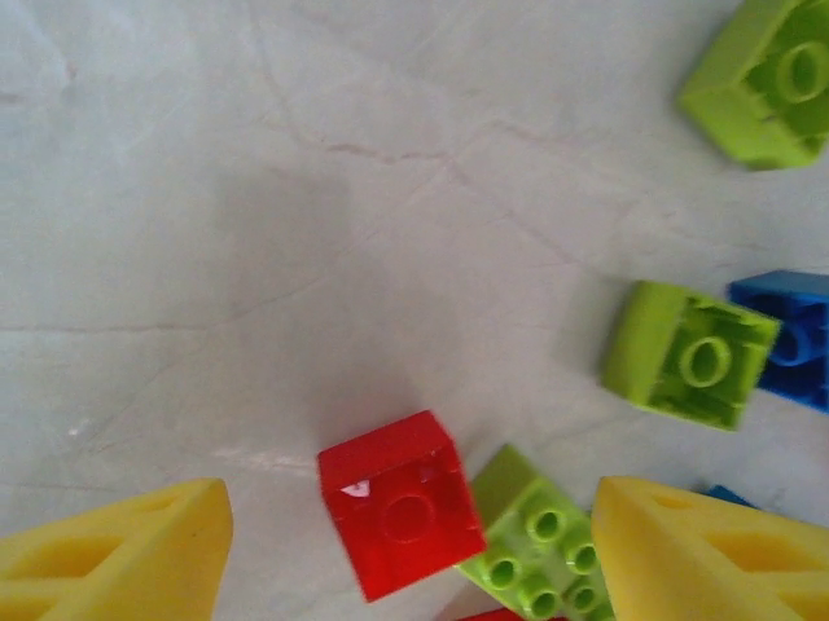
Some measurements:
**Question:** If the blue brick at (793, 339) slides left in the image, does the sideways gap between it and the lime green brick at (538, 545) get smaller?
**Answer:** yes

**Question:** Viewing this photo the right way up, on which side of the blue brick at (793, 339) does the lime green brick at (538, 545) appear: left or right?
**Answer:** left

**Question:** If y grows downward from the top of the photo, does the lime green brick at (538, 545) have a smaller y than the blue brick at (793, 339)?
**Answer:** no

